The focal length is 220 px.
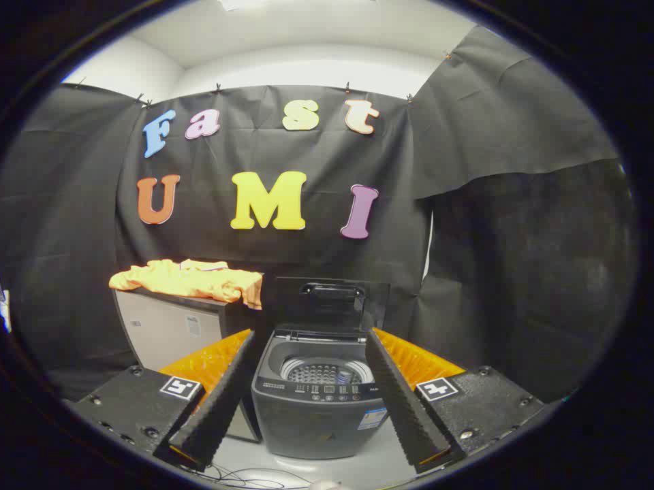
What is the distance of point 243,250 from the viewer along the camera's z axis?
43.08 inches

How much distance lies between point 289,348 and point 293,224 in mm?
668

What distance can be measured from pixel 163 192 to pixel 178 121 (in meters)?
0.56

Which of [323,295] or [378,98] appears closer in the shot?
[323,295]

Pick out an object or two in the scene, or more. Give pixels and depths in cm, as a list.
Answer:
- pale cabinet [167, 330]: 43.6 cm
- orange garment [189, 278]: 54.1 cm
- washing machine [317, 408]: 46.2 cm

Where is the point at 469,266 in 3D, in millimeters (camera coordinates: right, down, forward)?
(609, 97, 815)

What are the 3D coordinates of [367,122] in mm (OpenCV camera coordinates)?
(241, -812, 1090)

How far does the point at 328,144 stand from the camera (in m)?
1.08

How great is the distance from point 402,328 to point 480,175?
1010 millimetres

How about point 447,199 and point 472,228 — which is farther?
point 447,199

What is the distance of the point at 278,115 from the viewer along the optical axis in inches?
40.82

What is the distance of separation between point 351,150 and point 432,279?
895mm

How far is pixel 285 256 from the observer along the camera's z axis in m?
1.12

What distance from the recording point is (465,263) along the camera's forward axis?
84.3cm

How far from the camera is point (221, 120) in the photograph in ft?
3.29

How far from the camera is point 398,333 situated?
116.7 centimetres

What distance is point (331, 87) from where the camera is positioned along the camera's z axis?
1.05 meters

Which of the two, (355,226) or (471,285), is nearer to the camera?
(471,285)
